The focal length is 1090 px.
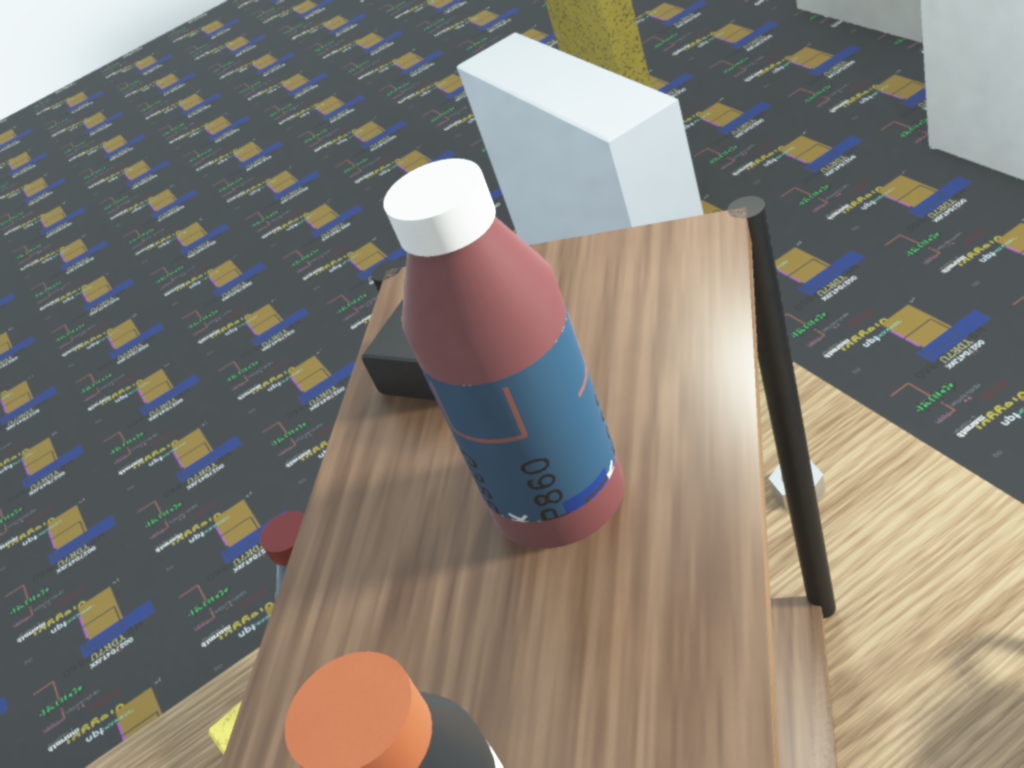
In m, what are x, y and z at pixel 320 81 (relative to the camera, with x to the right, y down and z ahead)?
(-0.651, -1.028, 3.696)

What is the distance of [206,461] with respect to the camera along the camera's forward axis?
7.763 ft

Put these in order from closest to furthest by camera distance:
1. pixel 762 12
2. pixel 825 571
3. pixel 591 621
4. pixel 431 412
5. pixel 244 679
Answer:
pixel 591 621
pixel 431 412
pixel 825 571
pixel 244 679
pixel 762 12

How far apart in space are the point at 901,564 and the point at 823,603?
0.212ft

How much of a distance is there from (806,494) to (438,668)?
12.54 inches

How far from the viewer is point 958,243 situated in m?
2.154

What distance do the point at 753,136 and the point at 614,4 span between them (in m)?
0.650

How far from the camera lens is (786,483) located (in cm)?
61.3

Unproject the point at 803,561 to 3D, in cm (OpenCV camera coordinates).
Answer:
(17.6, 10.7, 65.8)

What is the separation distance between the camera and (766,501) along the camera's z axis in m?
0.774

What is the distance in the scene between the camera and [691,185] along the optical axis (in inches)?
74.44

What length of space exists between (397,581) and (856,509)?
44.7 centimetres

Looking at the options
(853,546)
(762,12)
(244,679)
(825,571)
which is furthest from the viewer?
(762,12)

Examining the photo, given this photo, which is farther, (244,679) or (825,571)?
(244,679)

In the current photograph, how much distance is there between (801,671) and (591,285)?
307 millimetres

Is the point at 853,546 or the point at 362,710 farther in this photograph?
the point at 853,546

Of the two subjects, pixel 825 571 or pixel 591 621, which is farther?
pixel 825 571

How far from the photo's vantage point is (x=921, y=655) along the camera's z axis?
65.4 centimetres

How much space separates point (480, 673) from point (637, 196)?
155.5cm

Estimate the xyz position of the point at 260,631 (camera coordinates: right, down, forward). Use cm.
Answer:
(-45.3, 44.6, 195.9)

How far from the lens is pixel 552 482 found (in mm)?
363

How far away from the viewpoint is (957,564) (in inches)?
27.23

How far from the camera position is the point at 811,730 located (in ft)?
2.055
